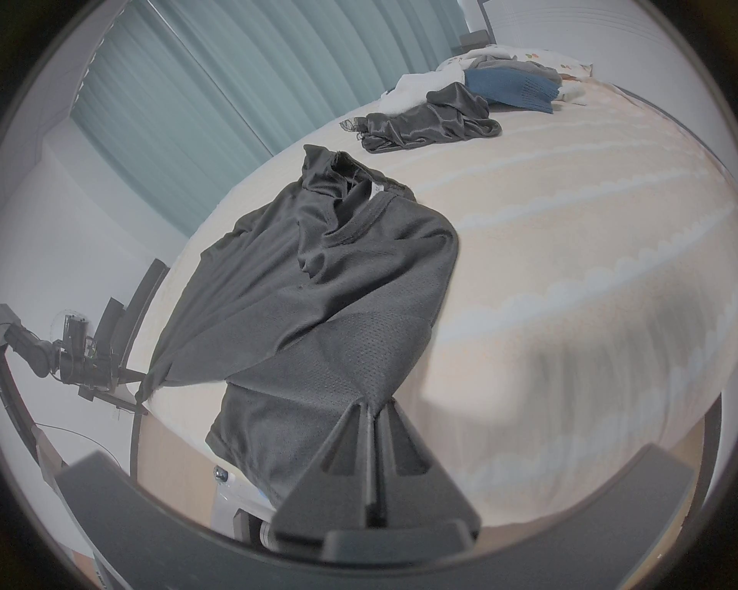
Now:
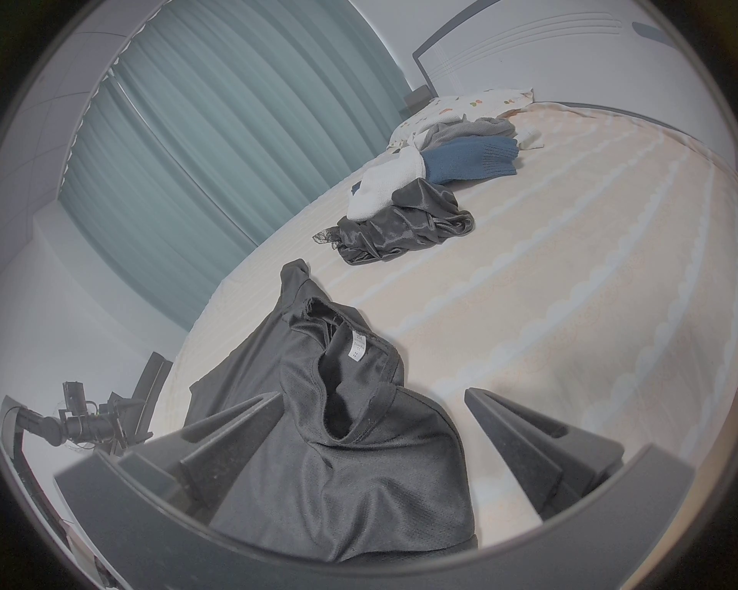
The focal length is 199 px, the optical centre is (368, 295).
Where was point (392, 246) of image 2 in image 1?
[418, 135]
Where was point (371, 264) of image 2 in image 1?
[393, 152]
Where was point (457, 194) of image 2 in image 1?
[491, 109]
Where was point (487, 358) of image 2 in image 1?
[494, 212]
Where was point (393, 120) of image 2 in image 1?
[443, 55]
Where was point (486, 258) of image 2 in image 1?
[506, 153]
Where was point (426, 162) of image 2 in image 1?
[467, 77]
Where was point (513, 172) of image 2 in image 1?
[550, 111]
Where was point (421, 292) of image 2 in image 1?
[439, 168]
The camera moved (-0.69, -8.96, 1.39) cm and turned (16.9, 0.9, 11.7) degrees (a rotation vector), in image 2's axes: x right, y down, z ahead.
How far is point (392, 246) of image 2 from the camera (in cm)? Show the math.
Same point in image 1: (418, 135)
Lens distortion: too large to triangulate
Depth ~ 27.3 cm
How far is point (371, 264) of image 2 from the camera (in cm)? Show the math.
Same point in image 1: (393, 152)
Lens distortion: too large to triangulate
Depth ~ 30.6 cm
